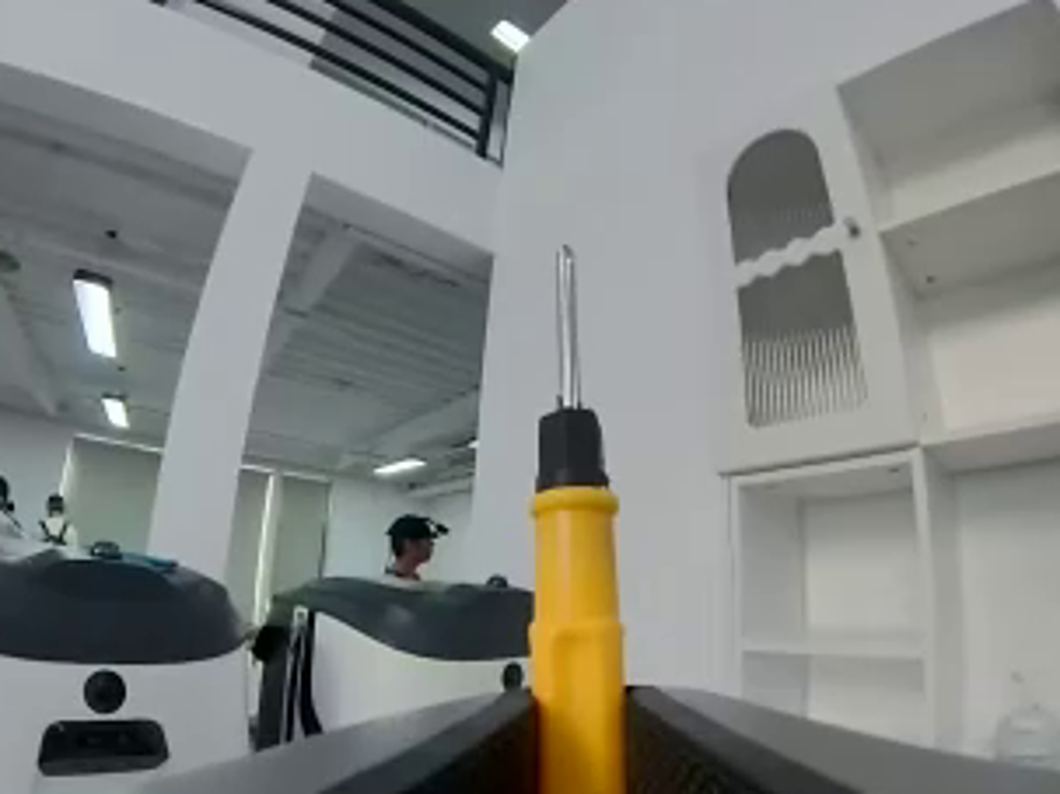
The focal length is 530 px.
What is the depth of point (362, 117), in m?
1.643
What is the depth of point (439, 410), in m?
4.343
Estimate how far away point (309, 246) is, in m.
2.185
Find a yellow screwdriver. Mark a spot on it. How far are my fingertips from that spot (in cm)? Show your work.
Where the fingertips would meet: at (606, 688), depth ~ 11.0 cm
Yellow screwdriver: at (571, 613), depth ~ 10.7 cm
Forward = object depth - fingertip depth = 10.7 - 11.0 = -0.3 cm
Right of the fingertips ~ -0.8 cm
Down from the fingertips ~ -1.8 cm
Straight-line distance = sqrt(forward**2 + right**2 + down**2) = sqrt((-0.3)**2 + (-0.8)**2 + (-1.8)**2) = 2.0 cm
